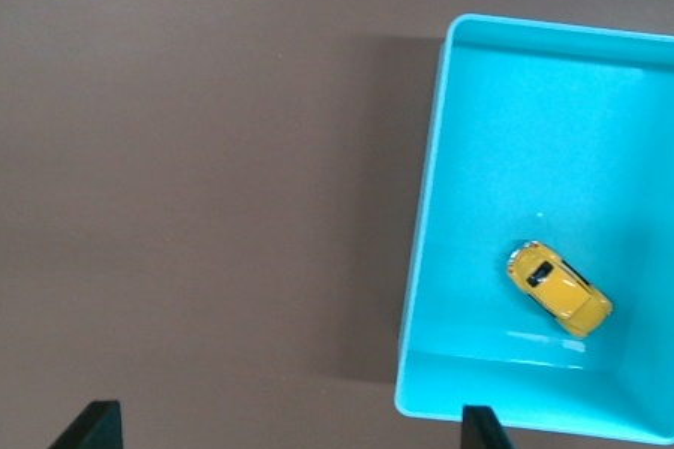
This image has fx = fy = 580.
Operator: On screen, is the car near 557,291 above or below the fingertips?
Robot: above
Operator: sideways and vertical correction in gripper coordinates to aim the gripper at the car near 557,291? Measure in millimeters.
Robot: right: 215 millimeters; down: 57 millimeters
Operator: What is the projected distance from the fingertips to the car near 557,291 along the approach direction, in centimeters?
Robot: roughly 35.1 centimeters
